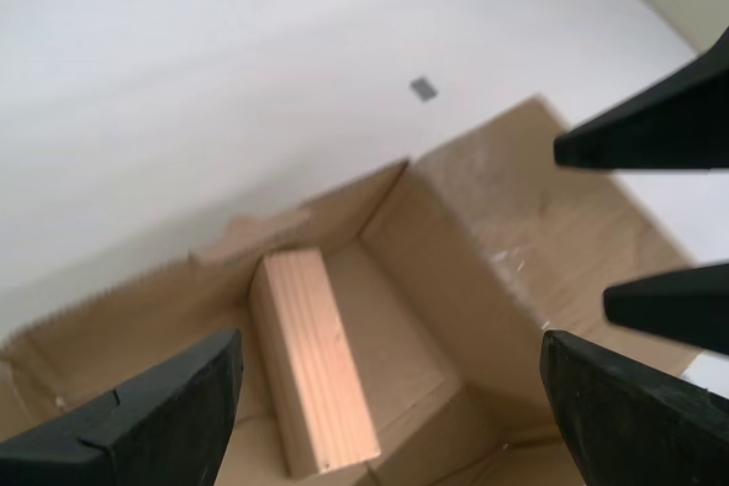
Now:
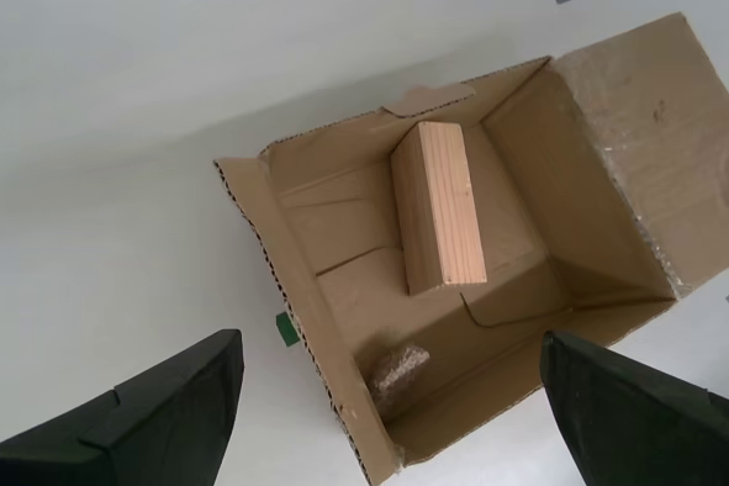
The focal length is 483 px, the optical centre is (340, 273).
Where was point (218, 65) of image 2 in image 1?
[14, 218]
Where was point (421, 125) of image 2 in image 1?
[267, 258]
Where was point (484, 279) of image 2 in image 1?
[376, 451]
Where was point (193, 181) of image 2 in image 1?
out of view
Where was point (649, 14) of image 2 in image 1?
[516, 102]
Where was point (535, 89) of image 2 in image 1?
[402, 196]
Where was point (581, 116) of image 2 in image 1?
[458, 223]
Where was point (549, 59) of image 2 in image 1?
[408, 160]
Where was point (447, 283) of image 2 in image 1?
[324, 470]
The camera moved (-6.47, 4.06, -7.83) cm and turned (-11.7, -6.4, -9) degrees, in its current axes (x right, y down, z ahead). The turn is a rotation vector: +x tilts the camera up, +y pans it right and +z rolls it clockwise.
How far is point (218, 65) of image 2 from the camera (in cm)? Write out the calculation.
In image 1: (14, 218)
Lens distortion: small
With the camera's turn undone = (14, 218) rotated by (11.7, 6.4, 9) degrees = (92, 75)
Parallax in x = 92 - 218 = -126 px
Pixels from centre = 92 - 340 = -248 px
Depth = (focal length * move right - pixels from centre * move ahead) / parallax = (483 * (-6.47) - (-248) * (-7.83)) / (-126) = (-3125.01 - 1941.84) / (-126) = -5066.85 / (-126) = 40.2 cm
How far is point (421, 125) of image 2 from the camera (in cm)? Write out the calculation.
In image 1: (267, 258)
Lens distortion: small
With the camera's turn undone = (267, 258) rotated by (11.7, 6.4, 9) degrees = (331, 151)
Parallax in x = 331 - 421 = -90 px
Pixels from centre = 331 - 340 = -9 px
Depth = (focal length * move right - pixels from centre * move ahead) / parallax = (483 * (-6.47) - (-9) * (-7.83)) / (-90) = (-3125.01 - 70.47) / (-90) = -3195.48 / (-90) = 35.5 cm
